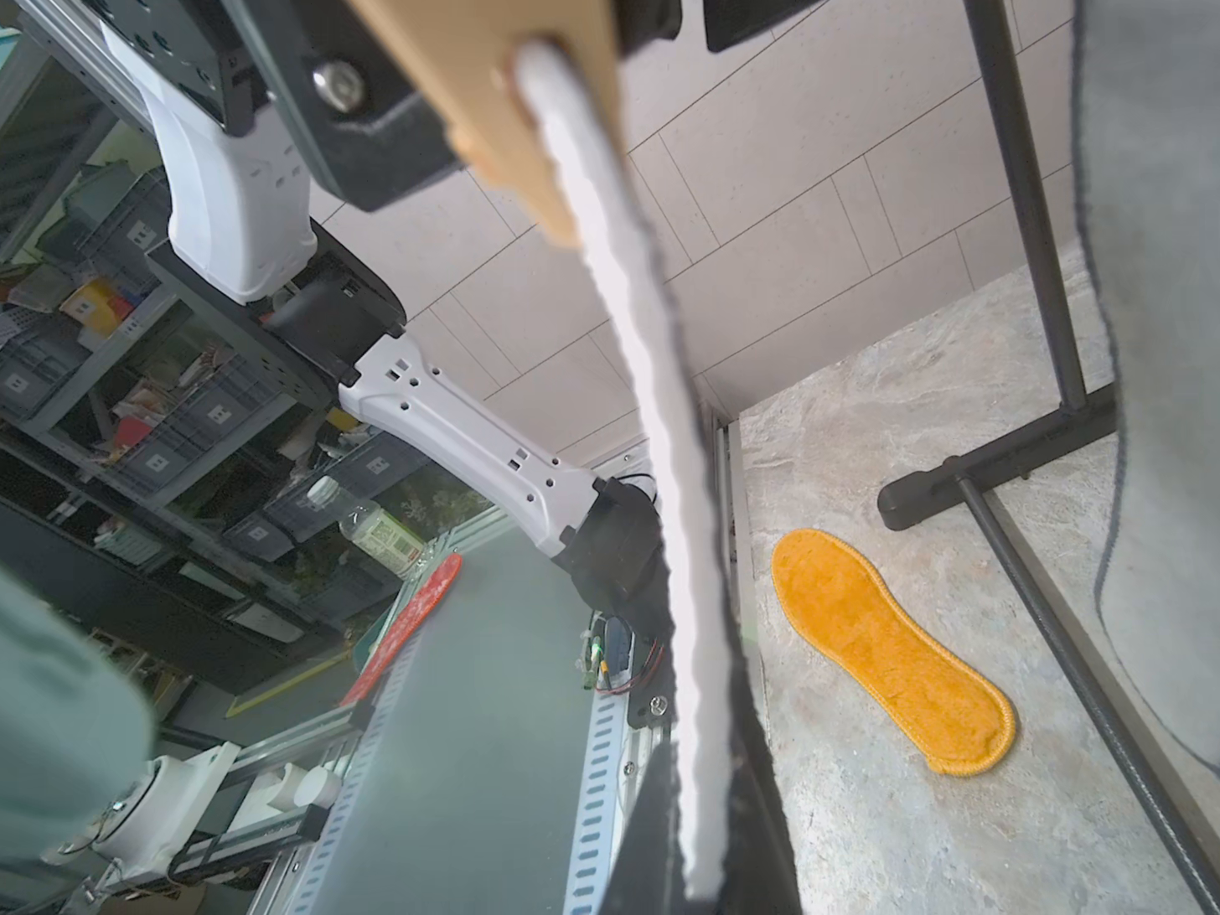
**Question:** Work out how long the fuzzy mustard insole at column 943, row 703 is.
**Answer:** 24.0 centimetres.

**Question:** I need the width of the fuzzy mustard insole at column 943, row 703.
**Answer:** 5.8 centimetres.

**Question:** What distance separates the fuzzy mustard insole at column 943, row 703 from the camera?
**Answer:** 36.7 centimetres.

